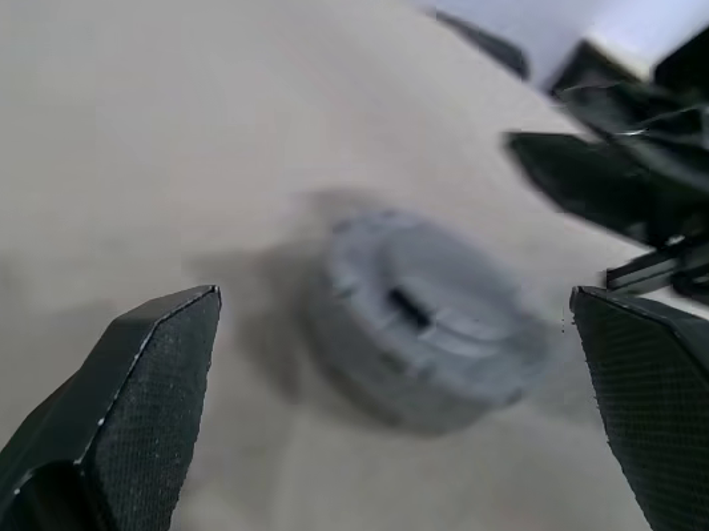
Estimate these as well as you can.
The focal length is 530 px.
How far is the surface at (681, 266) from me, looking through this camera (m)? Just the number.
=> 0.186
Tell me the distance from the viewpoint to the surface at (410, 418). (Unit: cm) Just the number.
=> 18.7
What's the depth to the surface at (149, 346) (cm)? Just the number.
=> 7.2
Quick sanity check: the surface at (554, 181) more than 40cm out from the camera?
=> nope
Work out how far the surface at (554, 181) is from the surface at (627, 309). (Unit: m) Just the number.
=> 0.103
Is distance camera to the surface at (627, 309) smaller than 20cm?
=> yep
